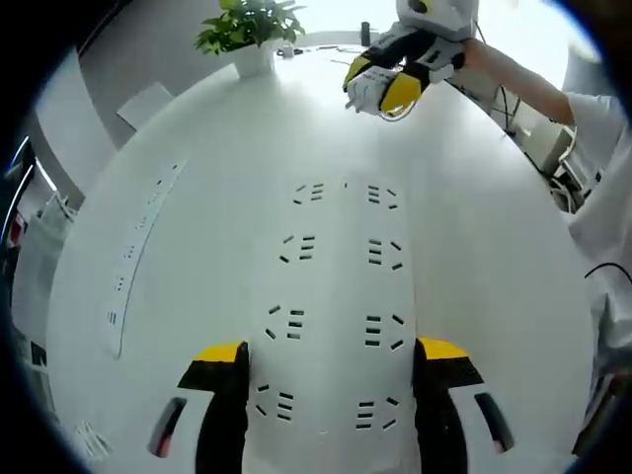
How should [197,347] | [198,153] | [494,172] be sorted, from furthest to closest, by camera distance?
[198,153] > [494,172] > [197,347]

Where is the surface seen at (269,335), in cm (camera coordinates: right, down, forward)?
(-3.0, 4.7, 10.0)

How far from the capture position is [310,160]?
209 mm

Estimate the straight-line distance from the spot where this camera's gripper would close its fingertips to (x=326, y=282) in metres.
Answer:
0.04

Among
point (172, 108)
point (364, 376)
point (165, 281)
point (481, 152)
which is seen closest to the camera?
point (364, 376)

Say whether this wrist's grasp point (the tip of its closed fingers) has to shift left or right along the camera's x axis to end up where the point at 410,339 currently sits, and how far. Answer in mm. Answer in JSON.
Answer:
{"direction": "right", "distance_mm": 47}

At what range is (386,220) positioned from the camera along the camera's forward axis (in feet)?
0.42

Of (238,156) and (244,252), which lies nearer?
(244,252)

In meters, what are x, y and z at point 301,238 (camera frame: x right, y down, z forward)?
(-0.014, -0.005, 0.124)

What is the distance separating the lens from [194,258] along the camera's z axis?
0.16 meters

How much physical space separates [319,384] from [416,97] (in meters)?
0.22

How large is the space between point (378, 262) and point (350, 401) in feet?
0.25

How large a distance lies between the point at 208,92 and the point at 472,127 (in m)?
0.76

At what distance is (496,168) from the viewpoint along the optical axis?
0.655ft

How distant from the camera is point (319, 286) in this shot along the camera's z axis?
108 mm

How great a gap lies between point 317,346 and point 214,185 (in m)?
0.20

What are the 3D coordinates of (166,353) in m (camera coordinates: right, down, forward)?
(-0.130, 0.087, 0.117)

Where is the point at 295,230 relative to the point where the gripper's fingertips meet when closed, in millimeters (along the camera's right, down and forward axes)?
(-16, -60, 4)

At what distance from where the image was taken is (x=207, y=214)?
18.3 centimetres

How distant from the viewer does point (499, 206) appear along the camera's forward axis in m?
0.17

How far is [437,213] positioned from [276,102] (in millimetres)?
339

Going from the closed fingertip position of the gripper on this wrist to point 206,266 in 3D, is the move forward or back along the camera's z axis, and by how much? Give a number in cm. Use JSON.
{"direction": "forward", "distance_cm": 3.0}

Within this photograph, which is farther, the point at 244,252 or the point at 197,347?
the point at 244,252

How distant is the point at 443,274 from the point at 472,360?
7.1cm

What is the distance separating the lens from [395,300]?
10.4 centimetres

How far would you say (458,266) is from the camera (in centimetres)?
14.0

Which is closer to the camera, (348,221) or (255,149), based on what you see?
(348,221)
